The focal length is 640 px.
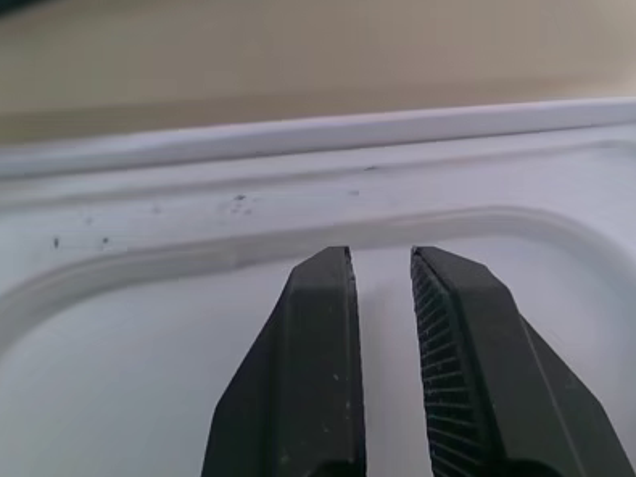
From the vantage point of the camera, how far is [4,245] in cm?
10.3

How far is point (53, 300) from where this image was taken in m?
0.101

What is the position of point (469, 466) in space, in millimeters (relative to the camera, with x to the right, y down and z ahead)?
(15, 23, 64)

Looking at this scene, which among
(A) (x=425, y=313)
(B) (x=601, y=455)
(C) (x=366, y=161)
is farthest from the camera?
(C) (x=366, y=161)

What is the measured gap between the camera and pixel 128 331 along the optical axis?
101 millimetres

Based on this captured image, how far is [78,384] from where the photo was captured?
0.316ft

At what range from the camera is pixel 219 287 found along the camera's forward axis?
0.106 m

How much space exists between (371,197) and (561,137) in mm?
46

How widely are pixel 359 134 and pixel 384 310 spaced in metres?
0.034

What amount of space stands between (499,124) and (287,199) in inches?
1.88

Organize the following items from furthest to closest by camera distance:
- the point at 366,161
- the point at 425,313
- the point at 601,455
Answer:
1. the point at 366,161
2. the point at 425,313
3. the point at 601,455

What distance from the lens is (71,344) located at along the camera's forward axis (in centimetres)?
9.9

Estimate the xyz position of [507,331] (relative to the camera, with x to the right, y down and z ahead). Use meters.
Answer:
(0.021, 0.010, 0.071)

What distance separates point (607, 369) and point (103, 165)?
0.317 feet

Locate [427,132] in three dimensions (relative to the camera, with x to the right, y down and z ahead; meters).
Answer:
(0.022, -0.021, 0.124)

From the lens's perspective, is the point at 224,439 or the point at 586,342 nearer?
the point at 224,439

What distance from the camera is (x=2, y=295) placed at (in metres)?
0.099

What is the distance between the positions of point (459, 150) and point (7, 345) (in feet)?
0.286

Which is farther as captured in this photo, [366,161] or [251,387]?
[366,161]

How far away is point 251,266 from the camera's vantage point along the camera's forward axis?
0.356 feet

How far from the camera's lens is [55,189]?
10.6 cm

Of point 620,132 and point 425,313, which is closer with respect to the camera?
point 425,313
